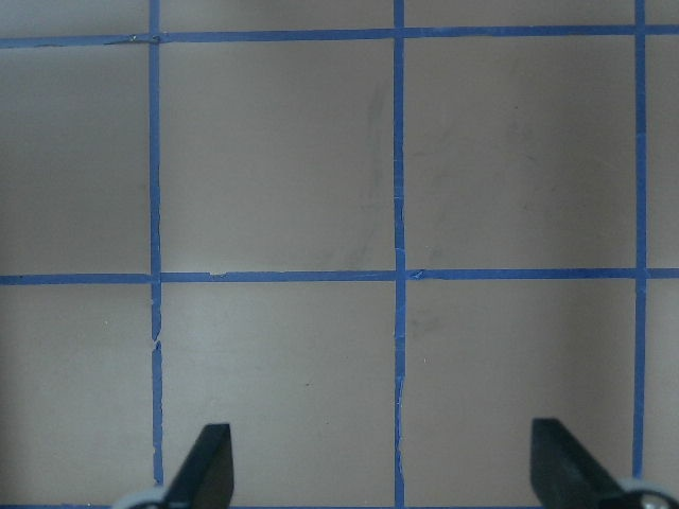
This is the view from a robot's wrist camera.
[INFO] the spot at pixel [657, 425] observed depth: 48.4 cm
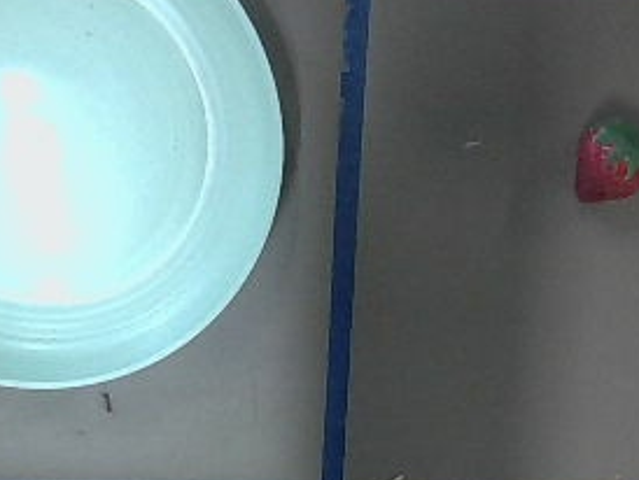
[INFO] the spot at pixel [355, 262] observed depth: 46.6 cm
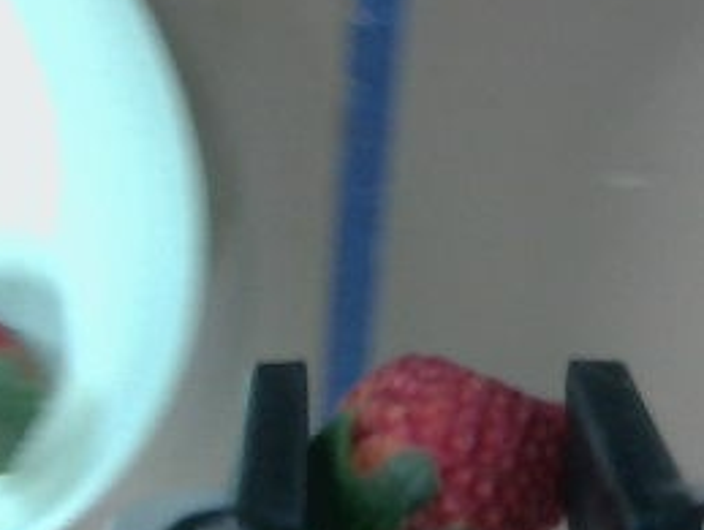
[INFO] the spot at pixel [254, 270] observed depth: 25.0 cm
